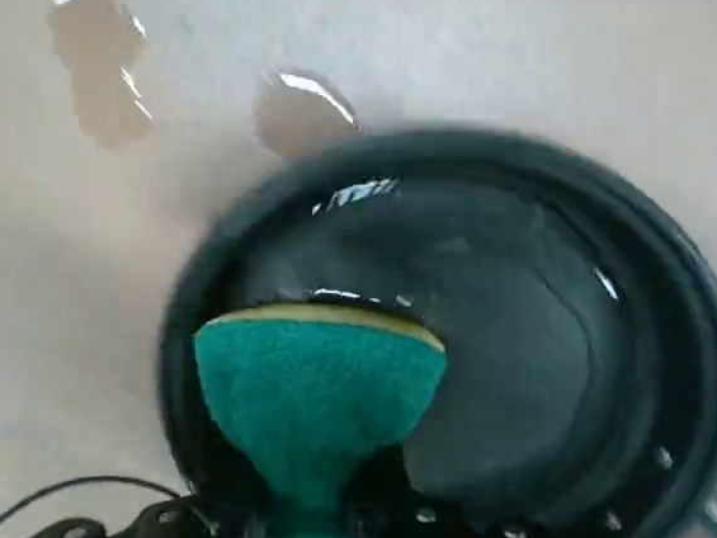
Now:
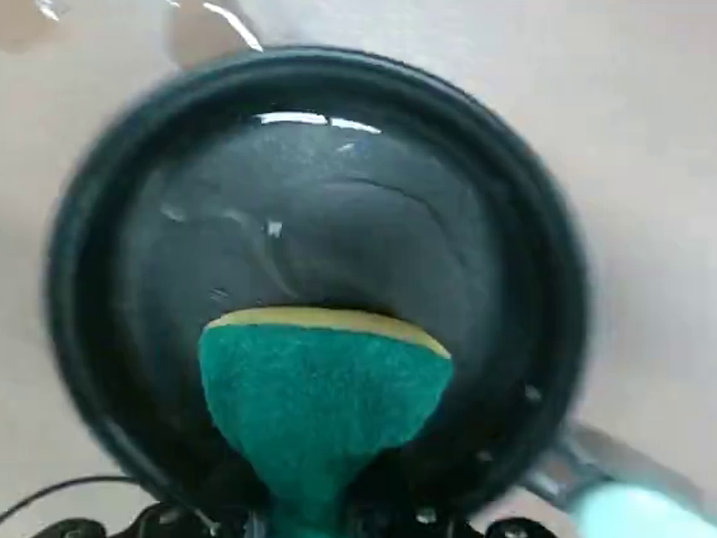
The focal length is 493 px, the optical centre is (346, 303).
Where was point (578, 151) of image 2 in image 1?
[702, 202]
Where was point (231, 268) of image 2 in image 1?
hidden
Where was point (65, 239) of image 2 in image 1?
[174, 331]
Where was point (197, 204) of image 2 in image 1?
[296, 283]
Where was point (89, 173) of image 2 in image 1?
[197, 268]
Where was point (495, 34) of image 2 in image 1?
[605, 90]
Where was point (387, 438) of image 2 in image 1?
moved
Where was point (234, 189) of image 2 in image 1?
[333, 266]
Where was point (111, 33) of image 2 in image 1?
[204, 124]
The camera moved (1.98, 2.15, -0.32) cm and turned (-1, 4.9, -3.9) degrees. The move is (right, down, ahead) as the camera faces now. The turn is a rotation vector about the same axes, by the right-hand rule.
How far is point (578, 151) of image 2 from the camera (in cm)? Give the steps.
Same point in image 1: (702, 202)
Lens distortion: small
Corrected for the turn = (702, 202) rotated by (1, -4.9, 3.9) degrees = (648, 221)
Parallax in x = 648 - 578 = 70 px
Pixels from centre = 648 - 346 = 302 px
Depth = (focal length * move right - pixels from centre * move ahead) / parallax = (493 * 1.98 - 302 * (-0.32)) / 70 = (976.14 - (-96.64)) / 70 = 1072.78 / 70 = 15.3 cm
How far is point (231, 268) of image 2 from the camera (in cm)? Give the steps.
Same point in image 1: hidden, so can't triangulate
Depth by eye ~ 16.8 cm
